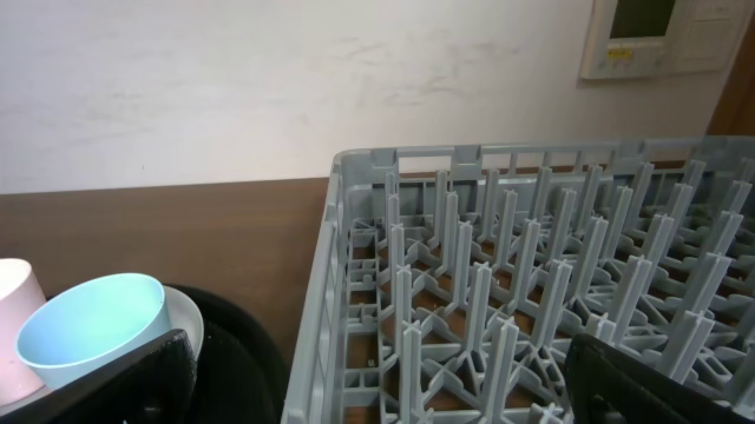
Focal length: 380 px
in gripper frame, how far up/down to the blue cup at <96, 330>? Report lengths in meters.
The TCP, moving up or down in the gripper frame to center on the blue cup at <96, 330>, needs to go 0.11 metres down.
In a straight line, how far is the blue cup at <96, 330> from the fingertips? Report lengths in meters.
The separation between the fingertips and the blue cup at <96, 330> measures 0.25 metres.
